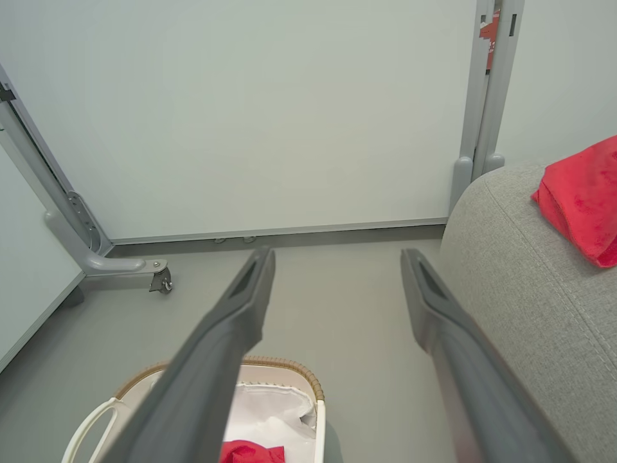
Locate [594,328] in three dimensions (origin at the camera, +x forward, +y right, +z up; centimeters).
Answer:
(22.0, 21.5, -7.3)

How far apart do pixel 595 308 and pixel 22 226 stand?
3.046 feet

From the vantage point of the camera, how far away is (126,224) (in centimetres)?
87.4

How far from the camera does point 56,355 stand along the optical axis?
0.712m

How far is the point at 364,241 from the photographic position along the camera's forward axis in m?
0.856

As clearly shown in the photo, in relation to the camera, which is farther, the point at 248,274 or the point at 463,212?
the point at 463,212

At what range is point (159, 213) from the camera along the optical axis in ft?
2.764

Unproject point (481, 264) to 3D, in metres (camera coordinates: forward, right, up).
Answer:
(0.355, 0.201, -0.039)

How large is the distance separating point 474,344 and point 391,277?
686mm

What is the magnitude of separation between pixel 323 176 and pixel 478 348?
68.6 centimetres

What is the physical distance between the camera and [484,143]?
25.81 inches

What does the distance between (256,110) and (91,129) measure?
1.264ft

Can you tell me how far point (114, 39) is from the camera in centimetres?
61.1

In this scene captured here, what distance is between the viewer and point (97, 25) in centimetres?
59.9

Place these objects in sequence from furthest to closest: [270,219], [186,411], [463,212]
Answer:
[270,219] → [463,212] → [186,411]

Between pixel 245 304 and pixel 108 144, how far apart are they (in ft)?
2.699

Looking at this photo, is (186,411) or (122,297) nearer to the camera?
(186,411)

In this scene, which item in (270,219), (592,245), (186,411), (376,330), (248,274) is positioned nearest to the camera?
(186,411)

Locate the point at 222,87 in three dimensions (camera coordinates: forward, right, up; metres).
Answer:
(0.646, -0.175, 0.294)

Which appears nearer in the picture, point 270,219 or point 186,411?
point 186,411

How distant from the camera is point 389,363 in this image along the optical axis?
56.7 cm

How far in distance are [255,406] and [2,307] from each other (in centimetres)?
54.6

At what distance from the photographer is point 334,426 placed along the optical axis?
49.7cm
